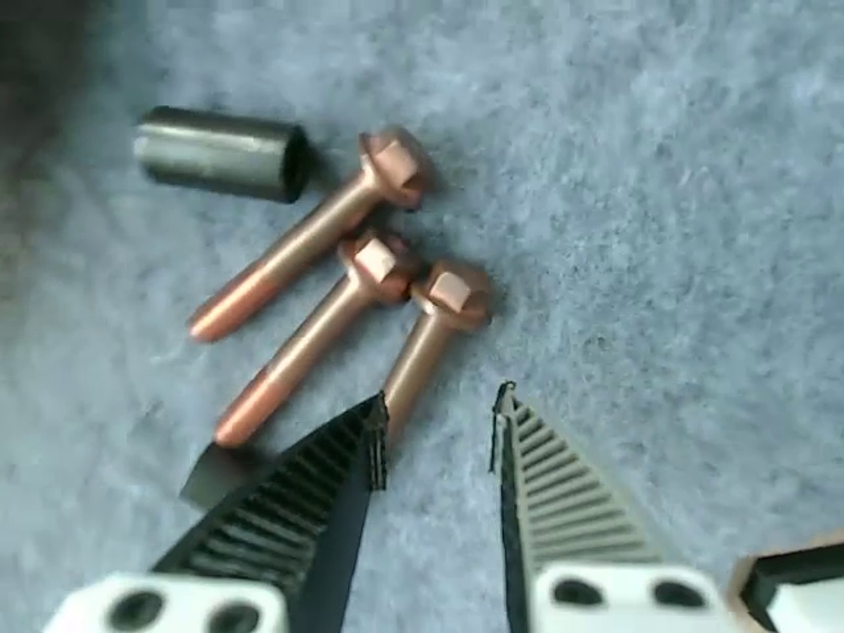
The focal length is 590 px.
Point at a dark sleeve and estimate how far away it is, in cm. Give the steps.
Pixel: (223, 156)
Edges: (137, 138), (310, 166)
Apparent span = √((310 - 137)² + (166 - 138)²) = 175 px
Real span ≈ 3.9 cm
Distance from the camera = focal length × real span / apparent span = 590 × 3.9 / 175 = 13.1 cm
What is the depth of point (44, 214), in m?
0.162
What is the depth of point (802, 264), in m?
0.135
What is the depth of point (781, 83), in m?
0.126
